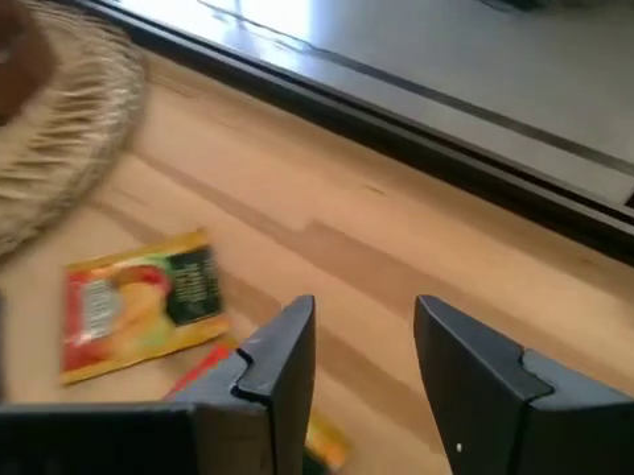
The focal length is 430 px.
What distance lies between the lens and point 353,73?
1848 millimetres

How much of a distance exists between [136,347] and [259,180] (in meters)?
0.122

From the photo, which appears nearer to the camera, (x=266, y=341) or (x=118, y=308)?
(x=266, y=341)

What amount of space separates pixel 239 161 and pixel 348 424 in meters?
0.178

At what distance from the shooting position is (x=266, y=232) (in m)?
0.244

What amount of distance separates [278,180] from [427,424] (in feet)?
0.537

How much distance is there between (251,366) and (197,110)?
11.37 inches

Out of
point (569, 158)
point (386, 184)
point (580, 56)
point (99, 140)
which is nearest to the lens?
point (386, 184)

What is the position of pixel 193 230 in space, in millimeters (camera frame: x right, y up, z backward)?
(-70, 4, -246)

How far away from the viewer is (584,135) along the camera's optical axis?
5.152 feet

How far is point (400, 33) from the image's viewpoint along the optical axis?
2061 mm

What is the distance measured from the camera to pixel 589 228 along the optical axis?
0.230m

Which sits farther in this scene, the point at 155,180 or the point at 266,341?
the point at 155,180

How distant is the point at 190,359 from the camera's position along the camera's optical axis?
0.198 meters

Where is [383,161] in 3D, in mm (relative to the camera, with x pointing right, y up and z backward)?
(44, 49, -277)

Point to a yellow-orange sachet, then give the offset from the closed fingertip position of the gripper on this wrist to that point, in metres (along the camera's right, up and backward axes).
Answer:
[141,321], offset (-0.099, -0.021, -0.101)

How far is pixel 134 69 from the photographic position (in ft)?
1.134

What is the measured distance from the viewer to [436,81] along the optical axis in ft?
5.914
